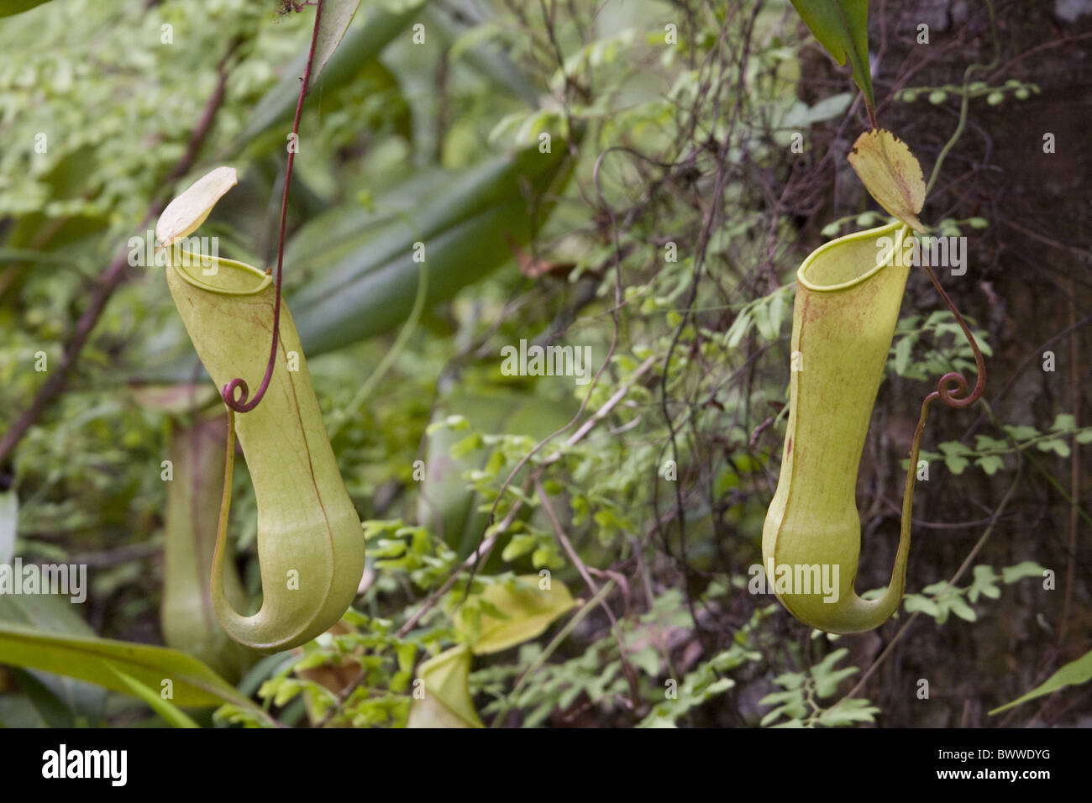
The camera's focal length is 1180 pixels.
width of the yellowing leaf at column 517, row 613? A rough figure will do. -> 3 cm
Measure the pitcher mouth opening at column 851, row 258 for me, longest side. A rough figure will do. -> 4 cm
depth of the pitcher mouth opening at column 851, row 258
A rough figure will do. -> 35 cm
